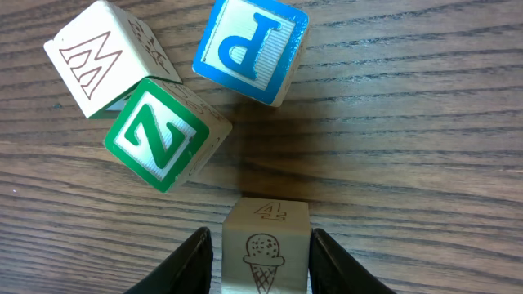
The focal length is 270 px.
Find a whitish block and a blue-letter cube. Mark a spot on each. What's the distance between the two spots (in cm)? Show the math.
Whitish block: pixel (265, 240), depth ≈ 8.9 cm
Blue-letter cube: pixel (251, 44), depth ≈ 8.2 cm
Difference in the image plane ≈ 6.3 cm
Depth difference = 8.9 - 8.2 = 0.7 cm
Distance = √(difference in the image plane² + depth difference²) = √(6.3² + 0.7²) = 6.3 cm
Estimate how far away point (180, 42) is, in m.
0.12
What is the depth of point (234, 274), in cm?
9.1
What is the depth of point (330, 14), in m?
0.10
